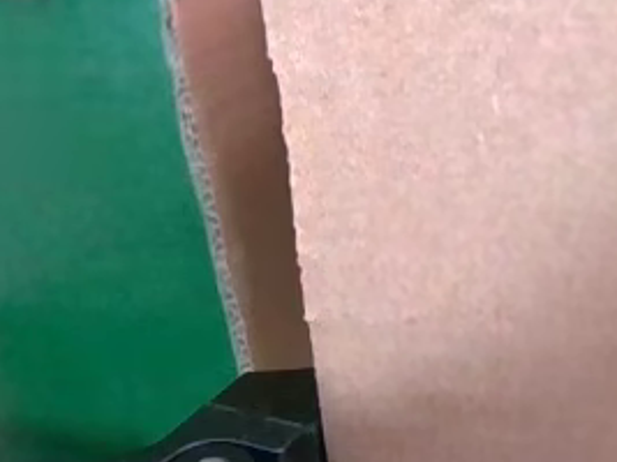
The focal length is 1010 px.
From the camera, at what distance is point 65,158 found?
151.4 cm

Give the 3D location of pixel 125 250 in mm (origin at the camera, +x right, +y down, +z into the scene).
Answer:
(-261, 32, 1541)

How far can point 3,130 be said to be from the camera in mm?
1541

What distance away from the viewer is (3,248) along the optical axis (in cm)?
165.1

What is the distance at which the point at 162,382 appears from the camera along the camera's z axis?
1633mm

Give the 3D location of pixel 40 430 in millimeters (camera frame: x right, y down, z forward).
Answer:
(-460, 353, 1824)

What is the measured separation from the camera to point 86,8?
1372 millimetres

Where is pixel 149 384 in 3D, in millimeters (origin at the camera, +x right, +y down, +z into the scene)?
(-248, 248, 1651)

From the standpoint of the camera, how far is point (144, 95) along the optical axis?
1.400m

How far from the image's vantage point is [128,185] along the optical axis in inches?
58.51

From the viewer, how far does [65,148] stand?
150.5cm

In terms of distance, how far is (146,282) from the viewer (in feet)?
5.090
